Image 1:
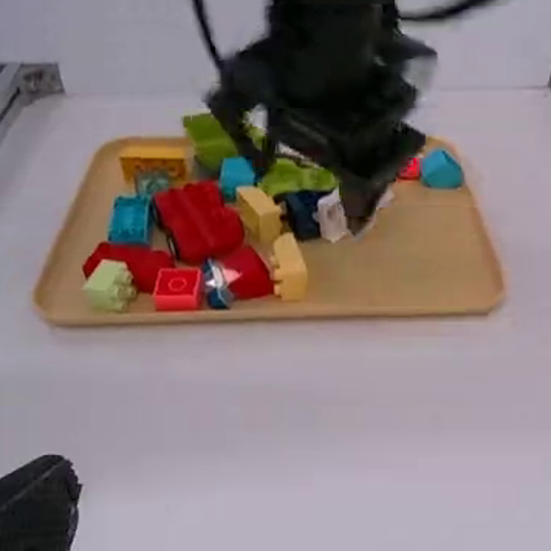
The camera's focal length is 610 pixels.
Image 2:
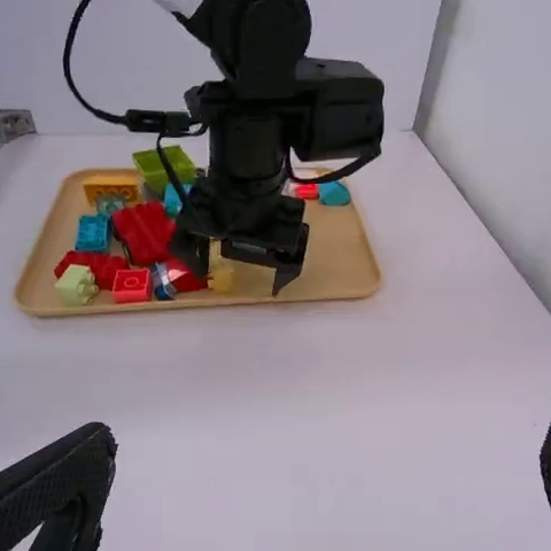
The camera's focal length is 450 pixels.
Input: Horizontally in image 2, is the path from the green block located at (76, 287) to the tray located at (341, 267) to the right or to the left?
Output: right
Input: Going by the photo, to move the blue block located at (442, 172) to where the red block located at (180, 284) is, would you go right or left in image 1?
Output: left
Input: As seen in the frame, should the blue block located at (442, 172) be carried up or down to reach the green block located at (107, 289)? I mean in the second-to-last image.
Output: down
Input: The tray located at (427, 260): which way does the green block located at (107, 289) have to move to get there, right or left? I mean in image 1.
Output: right
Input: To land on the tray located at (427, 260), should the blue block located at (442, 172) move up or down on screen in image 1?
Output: down
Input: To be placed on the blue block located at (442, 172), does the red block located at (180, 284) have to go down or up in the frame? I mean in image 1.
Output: up
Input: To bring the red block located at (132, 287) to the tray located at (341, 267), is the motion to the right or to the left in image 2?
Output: right
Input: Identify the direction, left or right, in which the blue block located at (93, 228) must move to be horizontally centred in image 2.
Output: right
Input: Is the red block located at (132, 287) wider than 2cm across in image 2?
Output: yes
